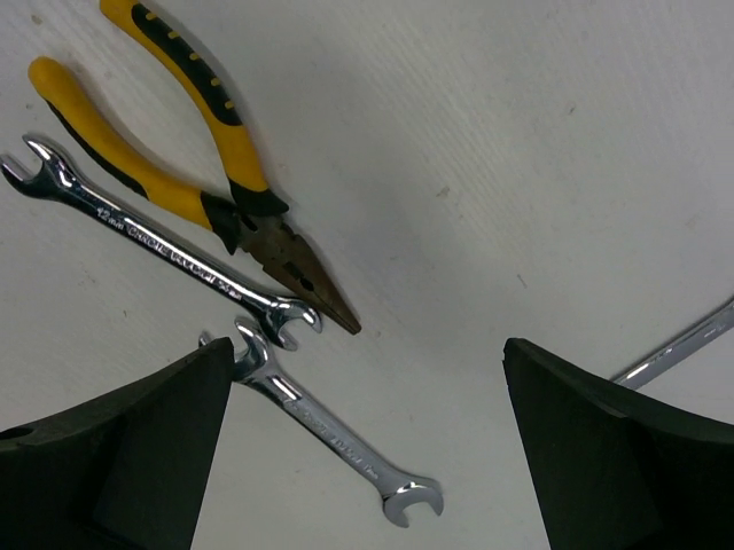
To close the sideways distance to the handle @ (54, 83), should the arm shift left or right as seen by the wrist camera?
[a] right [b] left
b

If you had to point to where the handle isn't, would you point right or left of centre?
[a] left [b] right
b

